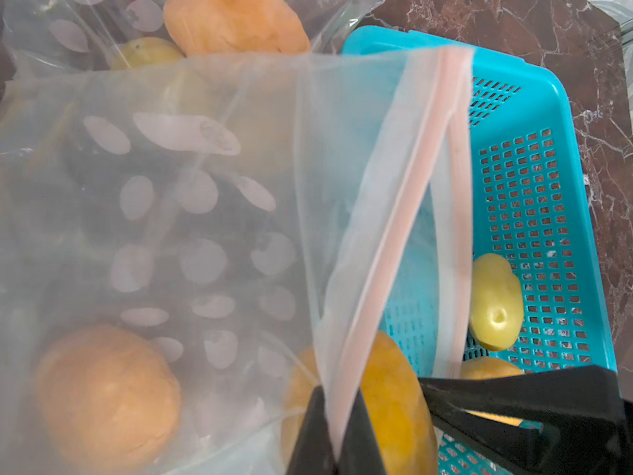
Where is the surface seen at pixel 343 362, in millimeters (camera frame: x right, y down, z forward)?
(7, 28, 86)

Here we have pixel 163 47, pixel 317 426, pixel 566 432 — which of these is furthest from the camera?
pixel 163 47

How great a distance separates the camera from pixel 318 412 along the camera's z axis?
8.4 cm

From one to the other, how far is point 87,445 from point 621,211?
2.430 ft

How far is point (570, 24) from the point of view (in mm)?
538

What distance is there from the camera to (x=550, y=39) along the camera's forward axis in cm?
50.7

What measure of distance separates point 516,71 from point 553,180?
0.111 metres

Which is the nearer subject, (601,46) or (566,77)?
(566,77)

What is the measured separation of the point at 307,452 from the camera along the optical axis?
73 mm

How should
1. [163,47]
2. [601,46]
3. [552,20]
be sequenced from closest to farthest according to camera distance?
[163,47] → [552,20] → [601,46]

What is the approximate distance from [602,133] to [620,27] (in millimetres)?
287

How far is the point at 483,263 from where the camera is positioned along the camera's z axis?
0.346m

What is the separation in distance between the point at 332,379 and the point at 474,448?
0.367 ft

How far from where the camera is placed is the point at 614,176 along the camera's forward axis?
549 millimetres

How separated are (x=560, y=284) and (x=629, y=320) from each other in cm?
32.1

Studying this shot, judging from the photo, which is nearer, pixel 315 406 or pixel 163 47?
pixel 315 406

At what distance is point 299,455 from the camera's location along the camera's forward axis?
73 millimetres

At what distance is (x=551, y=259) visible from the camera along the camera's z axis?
339mm

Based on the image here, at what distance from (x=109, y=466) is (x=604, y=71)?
83.6 cm

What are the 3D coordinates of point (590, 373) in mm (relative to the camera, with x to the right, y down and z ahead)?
(101, 47, 124)

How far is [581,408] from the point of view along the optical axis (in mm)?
117

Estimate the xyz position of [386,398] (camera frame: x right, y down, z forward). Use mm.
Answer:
(23, 47, 111)

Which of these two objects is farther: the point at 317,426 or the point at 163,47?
the point at 163,47
